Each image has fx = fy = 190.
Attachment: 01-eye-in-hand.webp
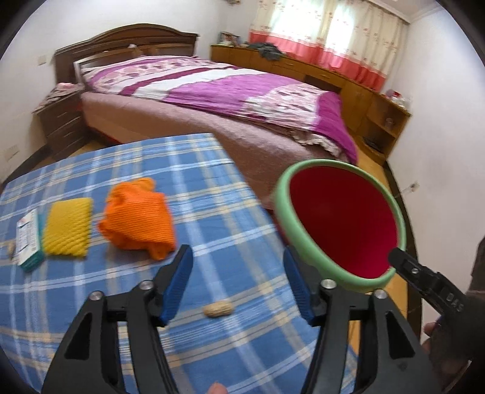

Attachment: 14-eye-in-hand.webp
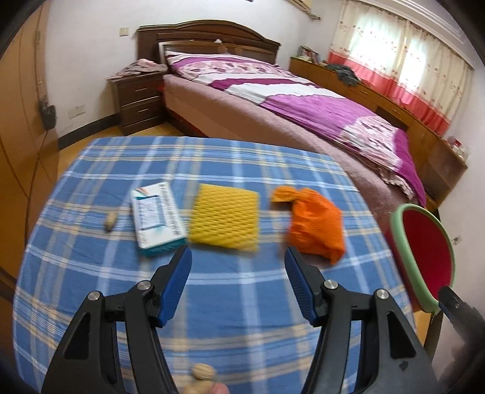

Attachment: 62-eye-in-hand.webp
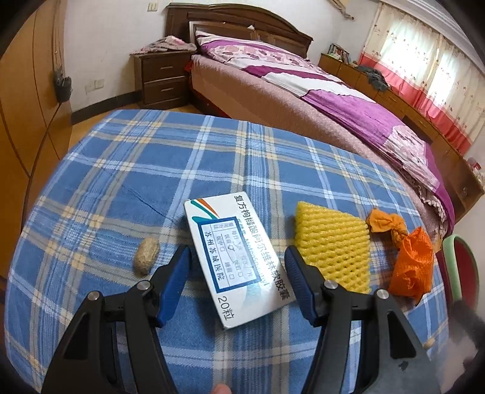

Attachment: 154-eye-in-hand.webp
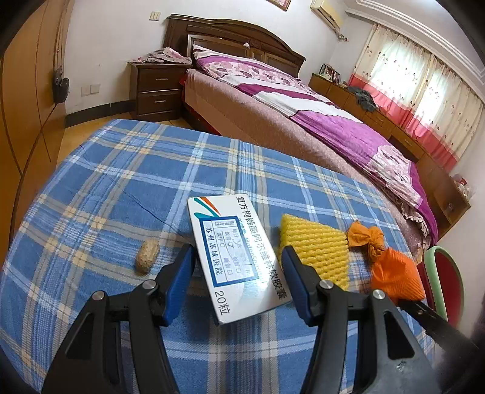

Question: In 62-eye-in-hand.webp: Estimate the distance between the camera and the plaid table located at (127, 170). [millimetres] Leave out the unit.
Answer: 159

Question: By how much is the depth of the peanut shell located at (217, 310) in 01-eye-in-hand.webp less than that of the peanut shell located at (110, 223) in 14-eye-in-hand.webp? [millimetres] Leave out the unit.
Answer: 31

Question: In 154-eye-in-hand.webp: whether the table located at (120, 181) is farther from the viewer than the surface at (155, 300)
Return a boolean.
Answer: True

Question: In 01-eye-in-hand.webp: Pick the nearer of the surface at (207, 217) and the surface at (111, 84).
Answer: surface at (207, 217)

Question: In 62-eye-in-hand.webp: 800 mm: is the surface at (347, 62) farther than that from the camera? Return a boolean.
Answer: True

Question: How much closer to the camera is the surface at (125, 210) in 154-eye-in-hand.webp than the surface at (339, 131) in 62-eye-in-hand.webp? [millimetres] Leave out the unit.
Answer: 483

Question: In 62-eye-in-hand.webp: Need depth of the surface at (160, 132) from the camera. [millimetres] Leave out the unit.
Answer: 207

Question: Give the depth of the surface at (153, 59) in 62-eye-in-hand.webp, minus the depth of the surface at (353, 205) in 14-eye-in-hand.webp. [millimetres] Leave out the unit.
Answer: 657

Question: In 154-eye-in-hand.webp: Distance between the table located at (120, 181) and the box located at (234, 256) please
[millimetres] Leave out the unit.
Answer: 141

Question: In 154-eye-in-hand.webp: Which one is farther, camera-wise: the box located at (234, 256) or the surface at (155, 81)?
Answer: surface at (155, 81)

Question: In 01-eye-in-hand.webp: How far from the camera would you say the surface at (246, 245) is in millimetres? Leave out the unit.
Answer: 211

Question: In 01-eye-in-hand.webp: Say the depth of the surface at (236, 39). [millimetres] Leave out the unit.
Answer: 2400

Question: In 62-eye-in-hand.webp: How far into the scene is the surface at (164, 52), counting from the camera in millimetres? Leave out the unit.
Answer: 968

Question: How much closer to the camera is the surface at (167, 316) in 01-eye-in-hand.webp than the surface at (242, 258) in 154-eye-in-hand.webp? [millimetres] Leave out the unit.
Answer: 47

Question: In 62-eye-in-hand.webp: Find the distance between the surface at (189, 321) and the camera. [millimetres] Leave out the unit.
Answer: 95

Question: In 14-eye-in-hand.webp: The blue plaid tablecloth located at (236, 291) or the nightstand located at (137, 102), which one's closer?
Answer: blue plaid tablecloth

